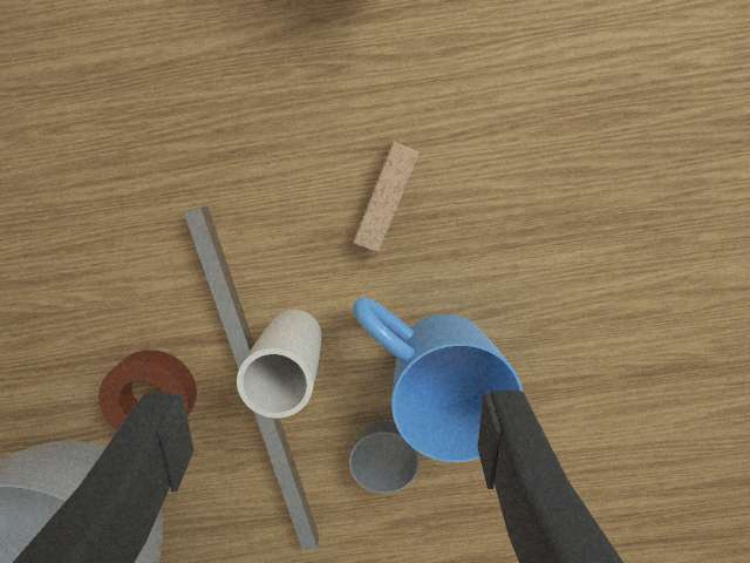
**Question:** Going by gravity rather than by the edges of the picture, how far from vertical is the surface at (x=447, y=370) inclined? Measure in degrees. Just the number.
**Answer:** 90

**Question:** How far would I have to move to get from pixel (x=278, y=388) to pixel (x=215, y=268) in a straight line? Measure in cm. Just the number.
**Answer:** 9

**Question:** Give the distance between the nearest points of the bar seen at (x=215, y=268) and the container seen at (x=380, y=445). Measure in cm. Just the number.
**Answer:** 4

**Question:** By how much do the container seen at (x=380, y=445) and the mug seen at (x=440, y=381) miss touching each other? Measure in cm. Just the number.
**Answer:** 2

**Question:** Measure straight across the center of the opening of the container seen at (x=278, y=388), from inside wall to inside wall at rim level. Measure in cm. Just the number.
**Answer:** 3

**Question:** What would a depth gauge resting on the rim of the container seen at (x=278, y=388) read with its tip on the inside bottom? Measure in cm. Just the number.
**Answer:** 7

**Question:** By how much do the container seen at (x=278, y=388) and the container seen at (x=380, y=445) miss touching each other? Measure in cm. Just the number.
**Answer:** 6

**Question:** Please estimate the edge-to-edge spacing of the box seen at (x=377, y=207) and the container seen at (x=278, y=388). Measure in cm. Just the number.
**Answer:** 6

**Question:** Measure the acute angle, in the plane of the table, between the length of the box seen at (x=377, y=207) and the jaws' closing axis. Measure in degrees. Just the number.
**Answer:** 68

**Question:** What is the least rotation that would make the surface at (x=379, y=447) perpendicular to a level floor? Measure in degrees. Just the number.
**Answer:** 90

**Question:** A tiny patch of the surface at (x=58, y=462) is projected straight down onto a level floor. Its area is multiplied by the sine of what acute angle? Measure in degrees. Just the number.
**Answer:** 8

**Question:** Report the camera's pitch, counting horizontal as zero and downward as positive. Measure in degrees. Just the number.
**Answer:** 75

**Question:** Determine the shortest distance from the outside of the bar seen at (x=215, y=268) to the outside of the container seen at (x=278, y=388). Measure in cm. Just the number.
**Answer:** 1

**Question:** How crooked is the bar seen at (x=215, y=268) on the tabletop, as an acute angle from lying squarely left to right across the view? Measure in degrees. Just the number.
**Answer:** 76

